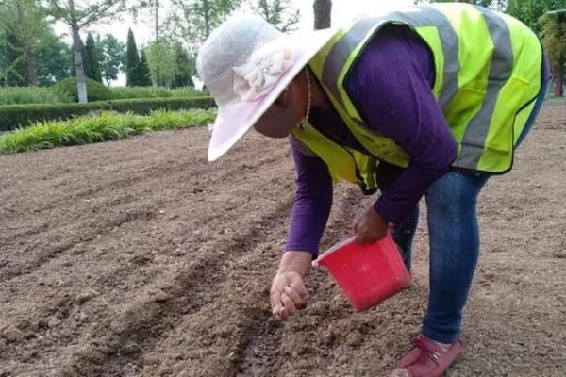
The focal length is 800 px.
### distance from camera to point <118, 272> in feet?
9.2 feet

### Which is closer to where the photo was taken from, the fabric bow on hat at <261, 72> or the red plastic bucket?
The fabric bow on hat

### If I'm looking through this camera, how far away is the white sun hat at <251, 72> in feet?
5.6 feet

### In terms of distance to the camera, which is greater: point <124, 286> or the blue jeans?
Point <124, 286>

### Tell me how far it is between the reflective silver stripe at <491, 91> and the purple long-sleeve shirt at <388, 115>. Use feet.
1.1 feet

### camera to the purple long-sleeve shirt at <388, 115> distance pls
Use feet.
5.6 feet

